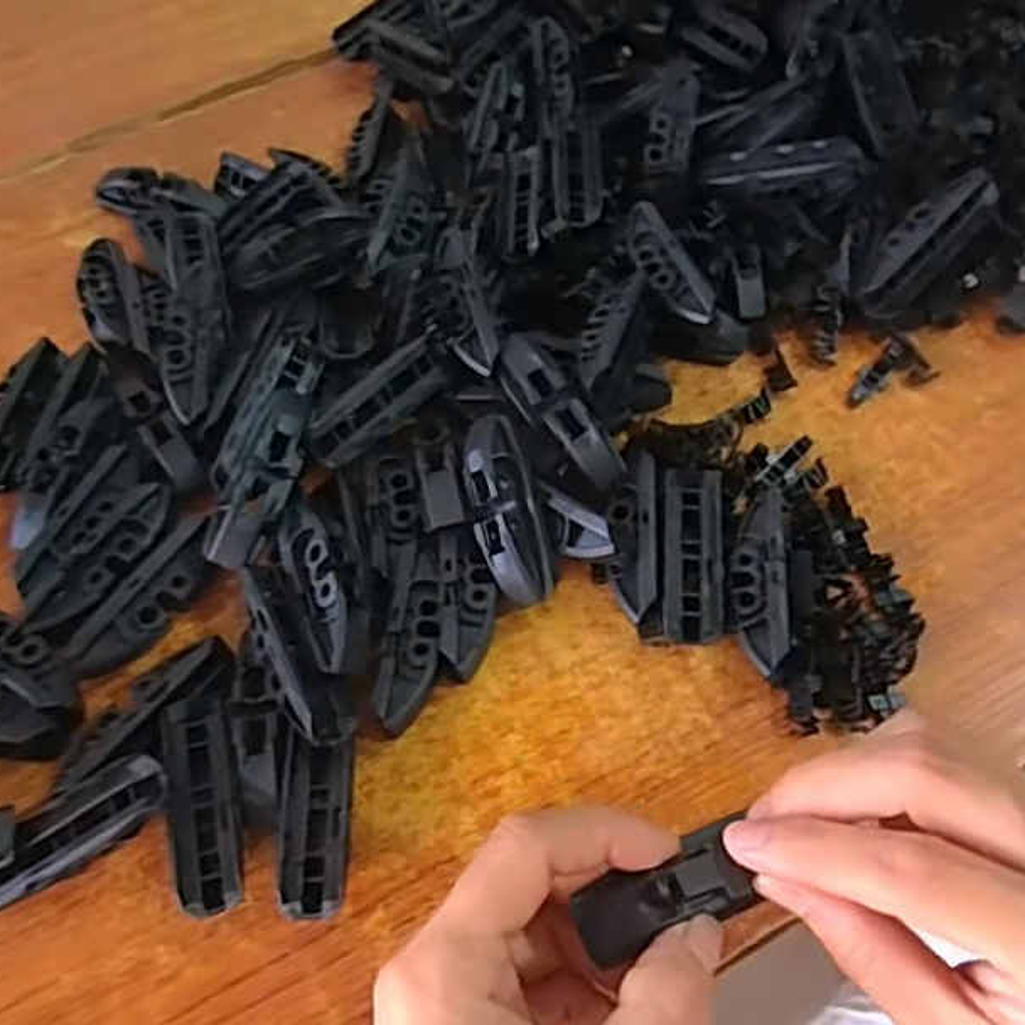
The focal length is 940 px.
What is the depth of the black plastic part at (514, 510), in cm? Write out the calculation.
Opposite edges: (482, 416), (529, 607)
True span ≈ 7.3 cm
Apparent span = √((529 − 482)² + (607 − 416)²) = 197 px
Distance from the camera = focal length × true span / apparent span = 940 × 7.3 / 197 = 34.8 cm
